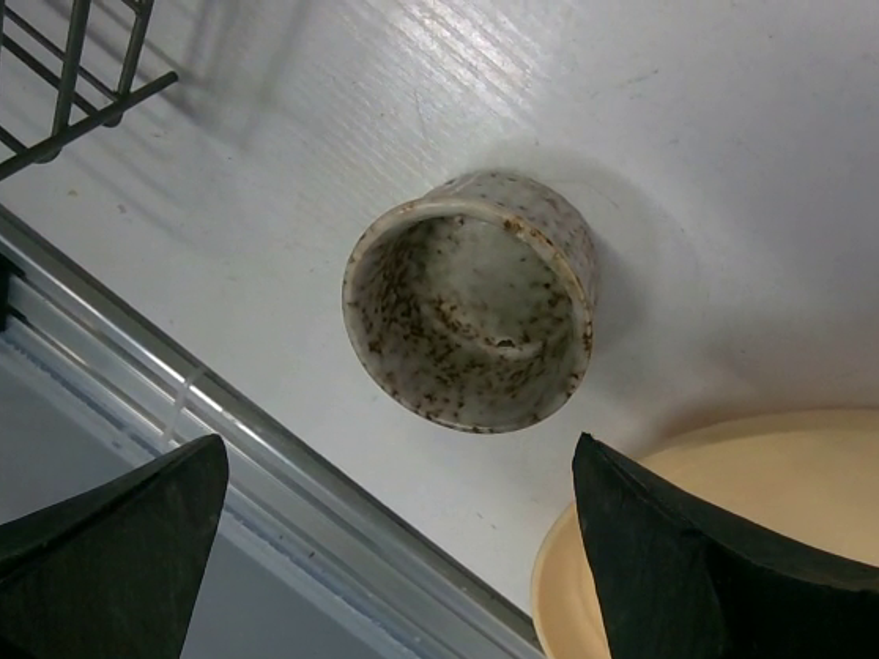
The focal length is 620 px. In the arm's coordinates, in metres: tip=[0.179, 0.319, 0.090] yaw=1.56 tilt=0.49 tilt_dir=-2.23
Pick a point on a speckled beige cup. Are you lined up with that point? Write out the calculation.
Speckled beige cup: at (471, 282)
Going straight down, the gripper lands at: (490, 319)
Offset right in the image ≈ -0.007 m
Offset up in the image ≈ 0.012 m
Image right, in the arm's axes = (cos(yaw), sin(yaw)) = (cos(1.56), sin(1.56)) = (0.011, 1.000)
Image up, in the arm's axes = (-sin(yaw), cos(yaw)) = (-1.000, 0.011)
Move = offset right × image right + offset up × image up = -0.007 × (0.011, 1.000) + 0.012 × (-1.000, 0.011) = (-0.012, -0.007) m
Target = tip + move = (0.179, 0.319) + (-0.012, -0.007) = (0.167, 0.312) m
Length of the move = √((-0.012)² + (-0.007)²) = 0.014 m
Lined up (within 0.02 m)? 0.014 < 0.02, so yes
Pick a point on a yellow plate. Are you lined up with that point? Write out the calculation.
Yellow plate: at (818, 476)
Going straight down, the gripper lands at: (490, 319)
Offset right in the image ≈ 0.108 m
Offset up in the image ≈ -0.035 m
Image right, in the arm's axes = (cos(yaw), sin(yaw)) = (cos(1.56), sin(1.56)) = (0.011, 1.000)
Image up, in the arm's axes = (-sin(yaw), cos(yaw)) = (-1.000, 0.011)
Move = offset right × image right + offset up × image up = 0.108 × (0.011, 1.000) + (-0.035) × (-1.000, 0.011) = (0.036, 0.108) m
Target = tip + move = (0.179, 0.319) + (0.036, 0.108) = (0.215, 0.427) m
Length of the move = √(0.036² + 0.108²) = 0.114 m
Lined up (within 0.02 m)? 0.114 ≥ 0.02, so no
